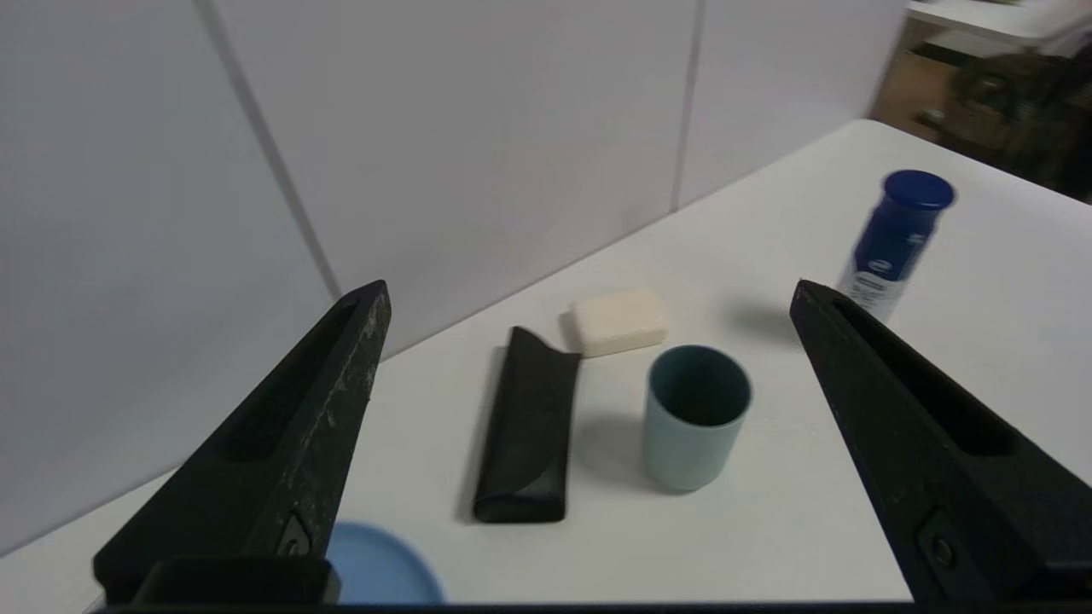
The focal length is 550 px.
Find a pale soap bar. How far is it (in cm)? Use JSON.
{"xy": [619, 318], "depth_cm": 54.0}
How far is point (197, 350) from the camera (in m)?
0.43
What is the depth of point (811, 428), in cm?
46.7
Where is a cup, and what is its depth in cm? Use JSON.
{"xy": [699, 386], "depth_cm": 41.4}
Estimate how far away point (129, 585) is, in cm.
6.1
